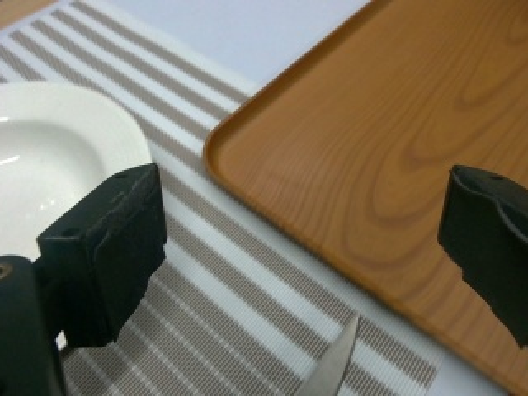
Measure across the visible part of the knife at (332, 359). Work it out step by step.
True span: about 1.3 cm
Opposite edges: (324, 353), (345, 368)
Apparent span = sqrt((345 - 324)^2 + (368 - 353)^2) = 26 px
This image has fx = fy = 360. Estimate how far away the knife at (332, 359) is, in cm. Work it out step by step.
Distance = focal length * true span / apparent span = 360 * 1.3 / 26 = 18.0 cm
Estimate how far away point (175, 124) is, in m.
0.28
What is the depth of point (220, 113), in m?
0.28
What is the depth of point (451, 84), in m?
0.29
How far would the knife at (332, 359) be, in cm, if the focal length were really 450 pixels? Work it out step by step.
Distance = focal length * true span / apparent span = 450 * 1.3 / 26 = 22.5 cm
